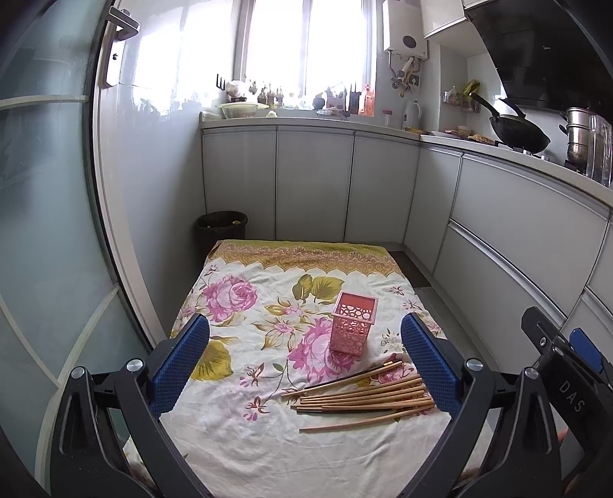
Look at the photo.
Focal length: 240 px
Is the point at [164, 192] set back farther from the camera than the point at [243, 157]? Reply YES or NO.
NO
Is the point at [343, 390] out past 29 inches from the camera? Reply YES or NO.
NO
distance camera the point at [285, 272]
26.6 inches
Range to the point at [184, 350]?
3.3 inches
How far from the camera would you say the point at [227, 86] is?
51.8 inches
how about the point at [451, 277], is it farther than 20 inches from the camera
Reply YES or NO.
YES
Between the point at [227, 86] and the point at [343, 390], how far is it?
71.8 inches
